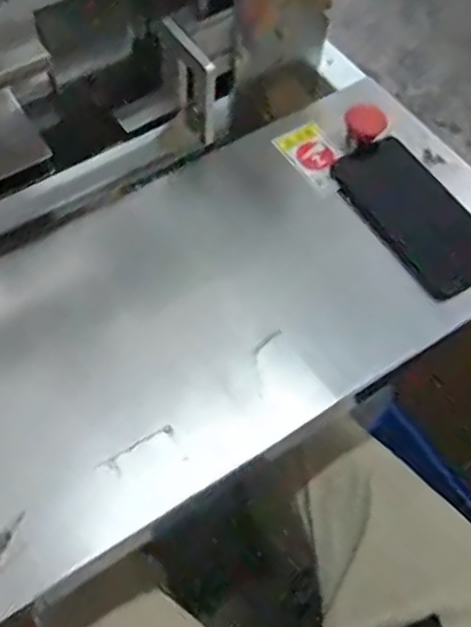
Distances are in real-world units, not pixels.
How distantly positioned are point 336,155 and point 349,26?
1.300m

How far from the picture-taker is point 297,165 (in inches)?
25.32

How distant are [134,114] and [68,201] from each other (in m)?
0.119

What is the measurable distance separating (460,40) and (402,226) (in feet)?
4.332

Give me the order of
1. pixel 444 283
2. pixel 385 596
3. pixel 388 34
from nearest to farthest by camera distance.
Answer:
1. pixel 444 283
2. pixel 385 596
3. pixel 388 34

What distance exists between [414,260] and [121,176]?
285mm

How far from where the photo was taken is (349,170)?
25.08 inches

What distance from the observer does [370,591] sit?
67.0 centimetres

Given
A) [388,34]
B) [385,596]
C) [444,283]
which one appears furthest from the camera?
[388,34]

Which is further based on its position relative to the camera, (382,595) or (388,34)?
(388,34)

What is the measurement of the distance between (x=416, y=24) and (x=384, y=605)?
59.68 inches

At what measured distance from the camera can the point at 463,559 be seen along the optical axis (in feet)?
2.187

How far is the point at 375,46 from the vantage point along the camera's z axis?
5.765ft

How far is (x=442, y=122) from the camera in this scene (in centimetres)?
172.7

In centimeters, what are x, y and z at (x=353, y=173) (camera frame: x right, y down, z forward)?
(11.2, -13.5, 63.6)

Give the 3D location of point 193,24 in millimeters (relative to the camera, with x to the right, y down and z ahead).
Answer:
(-38, -271, 597)

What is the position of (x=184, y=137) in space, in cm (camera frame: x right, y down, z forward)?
(-4.8, -16.8, 61.6)

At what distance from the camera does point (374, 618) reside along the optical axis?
0.656 meters

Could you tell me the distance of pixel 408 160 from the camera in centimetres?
63.8

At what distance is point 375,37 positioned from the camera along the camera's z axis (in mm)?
1753

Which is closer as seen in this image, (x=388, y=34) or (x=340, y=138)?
(x=340, y=138)

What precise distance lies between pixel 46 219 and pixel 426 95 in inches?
53.95
